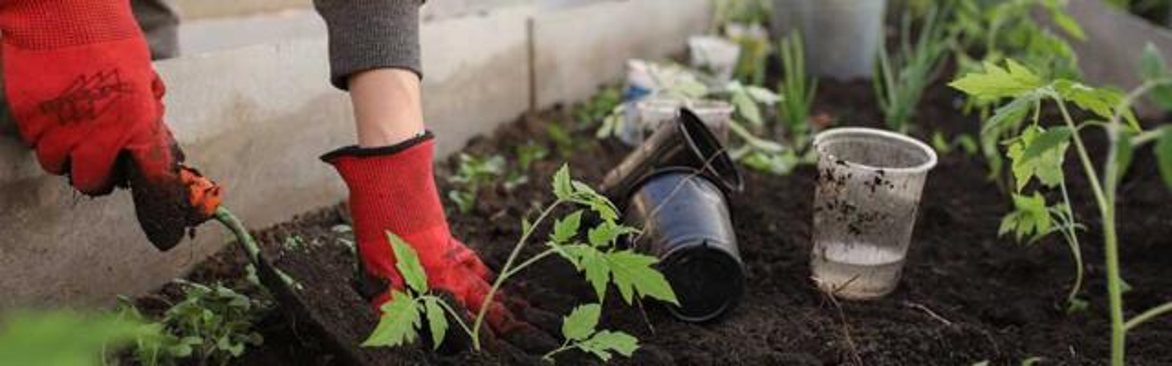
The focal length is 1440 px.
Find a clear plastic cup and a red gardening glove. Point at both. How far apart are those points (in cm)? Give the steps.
Clear plastic cup: at (865, 209), depth ≈ 90.4 cm
Red gardening glove: at (418, 226), depth ≈ 83.3 cm
Offset across the image ≈ 27.2 cm
Depth offset = 90.4 − 83.3 = 7.1 cm
Total distance = √(offset across the image² + depth offset²) = √(27.2² + 7.1²) = 28.1 cm
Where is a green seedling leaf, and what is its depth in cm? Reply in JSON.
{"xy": [998, 81], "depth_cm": 76.4}
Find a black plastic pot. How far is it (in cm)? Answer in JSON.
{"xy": [689, 242], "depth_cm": 86.6}
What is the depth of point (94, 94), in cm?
75.0
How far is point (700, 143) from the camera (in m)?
0.989
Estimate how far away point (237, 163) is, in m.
0.949
